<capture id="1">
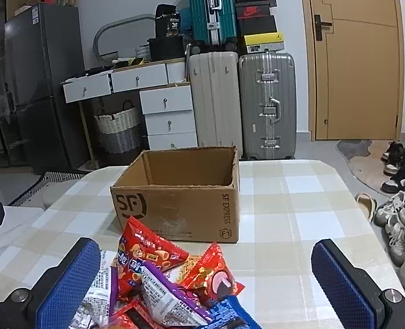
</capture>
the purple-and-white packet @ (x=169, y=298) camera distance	0.23 m.
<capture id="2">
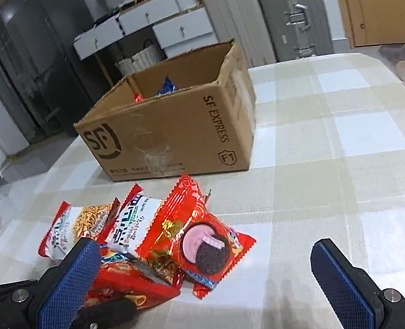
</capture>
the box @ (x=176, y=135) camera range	0.26 m.
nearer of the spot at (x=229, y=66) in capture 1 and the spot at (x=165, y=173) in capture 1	The spot at (x=165, y=173) in capture 1.
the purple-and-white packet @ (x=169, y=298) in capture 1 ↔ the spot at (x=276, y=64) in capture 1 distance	1.51 m.
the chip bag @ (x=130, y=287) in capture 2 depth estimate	0.16 m.
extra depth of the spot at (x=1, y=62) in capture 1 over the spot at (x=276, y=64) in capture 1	0.25 m.
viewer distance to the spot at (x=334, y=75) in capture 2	0.37 m.
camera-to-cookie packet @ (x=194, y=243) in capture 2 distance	0.16 m.
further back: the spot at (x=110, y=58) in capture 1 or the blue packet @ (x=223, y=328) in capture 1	The spot at (x=110, y=58) in capture 1.
